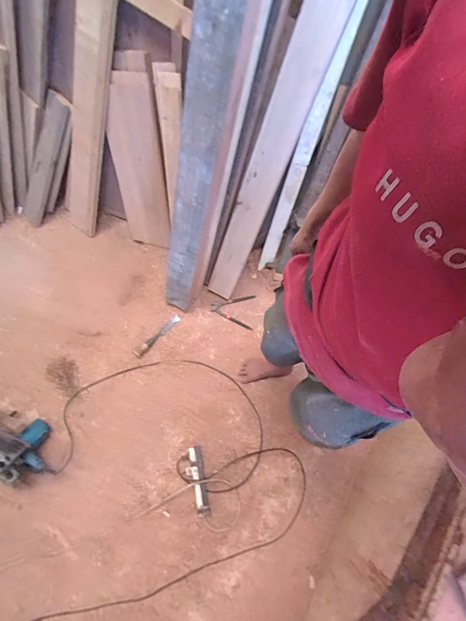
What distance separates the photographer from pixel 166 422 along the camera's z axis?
1372 millimetres

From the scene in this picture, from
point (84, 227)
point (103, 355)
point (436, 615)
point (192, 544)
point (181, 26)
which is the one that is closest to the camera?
point (436, 615)

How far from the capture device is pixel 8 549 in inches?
49.09

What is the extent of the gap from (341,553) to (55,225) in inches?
78.73

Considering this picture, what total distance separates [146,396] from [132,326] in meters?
0.340

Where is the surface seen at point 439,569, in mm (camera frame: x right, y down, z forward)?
(422, 529, 629)

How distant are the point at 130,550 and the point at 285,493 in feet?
2.191

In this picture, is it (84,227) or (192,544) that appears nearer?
(192,544)

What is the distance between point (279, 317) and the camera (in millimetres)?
648

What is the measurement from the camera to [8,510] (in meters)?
1.277

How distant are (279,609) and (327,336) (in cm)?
138.9

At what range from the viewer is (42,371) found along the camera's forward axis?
57.68 inches

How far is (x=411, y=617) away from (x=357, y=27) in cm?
153.5

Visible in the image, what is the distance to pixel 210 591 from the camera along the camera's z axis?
4.016ft

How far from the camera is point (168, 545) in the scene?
1.246 m

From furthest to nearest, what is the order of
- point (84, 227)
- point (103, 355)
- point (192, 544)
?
point (84, 227) > point (103, 355) > point (192, 544)

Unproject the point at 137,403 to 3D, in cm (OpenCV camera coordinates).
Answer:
(-43.5, 42.4, 139.9)

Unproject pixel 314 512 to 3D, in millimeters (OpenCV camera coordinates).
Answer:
(349, 864, 1316)

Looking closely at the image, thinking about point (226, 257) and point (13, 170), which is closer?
point (226, 257)

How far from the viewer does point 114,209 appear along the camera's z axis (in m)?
1.617

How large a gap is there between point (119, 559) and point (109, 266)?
129.9 cm

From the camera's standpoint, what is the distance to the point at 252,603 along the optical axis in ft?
3.990
